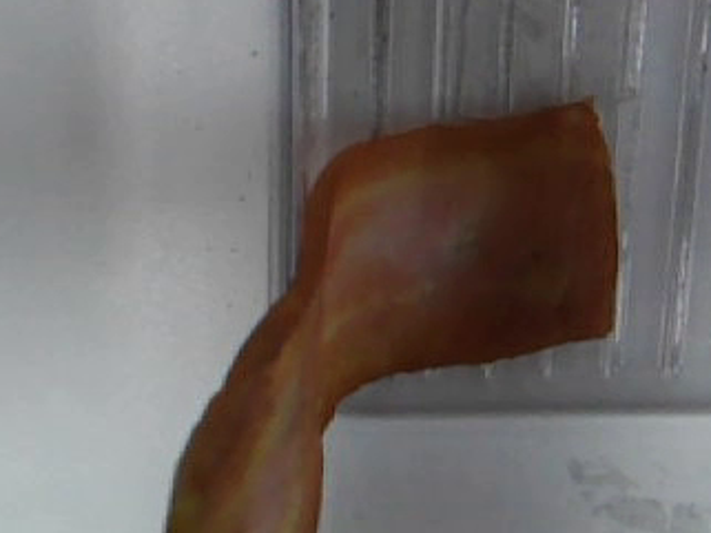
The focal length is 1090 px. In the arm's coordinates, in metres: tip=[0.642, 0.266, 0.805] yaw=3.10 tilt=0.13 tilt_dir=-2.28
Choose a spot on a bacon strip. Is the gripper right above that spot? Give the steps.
Bacon strip: pixel (410, 281)
Spot straight below the gripper: (348, 290)
Gap right in the picture ≈ 0.011 m
Gap up in the picture ≈ -0.002 m
Picture right, in the arm's axes = (cos(yaw), sin(yaw)) = (cos(3.10), sin(3.10)) = (-0.999, 0.042)
Picture up, in the arm's axes = (-sin(yaw), cos(yaw)) = (-0.042, -0.999)
Move = gap right * picture right + gap up * picture up = 0.011 * (-0.999, 0.042) + (-0.002) * (-0.042, -0.999) = (-0.011, 0.002) m
Target = tip + move = (0.642, 0.266) + (-0.011, 0.002) = (0.631, 0.268) m
Length of the move = sqrt((-0.011)^2 + 0.002^2) = 0.011 m
Lined up (within 0.02 m)? 0.011 < 0.02, so yes
